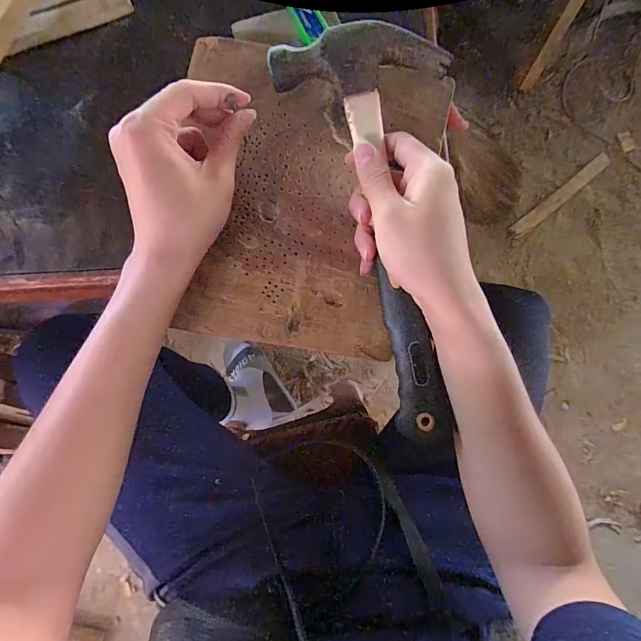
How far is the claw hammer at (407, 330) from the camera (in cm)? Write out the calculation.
Edges: (315, 40), (454, 423)
Real size across the line of sight ≈ 31.8 cm
Size in the image = sqrt((454 - 315)^2 + (423 - 40)^2) = 407 px
Focal length ≈ 370 px
Depth = focal length * real size / size in the image = 370 * 31.8 / 407 = 28.9 cm
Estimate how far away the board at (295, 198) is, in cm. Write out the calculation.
Edges: (260, 43), (260, 342)
Real size across the line of sight ≈ 25.1 cm
Size in the image = 342 - 43 = 299 px
Depth = focal length * real size / size in the image = 370 * 25.1 / 299 = 31.1 cm
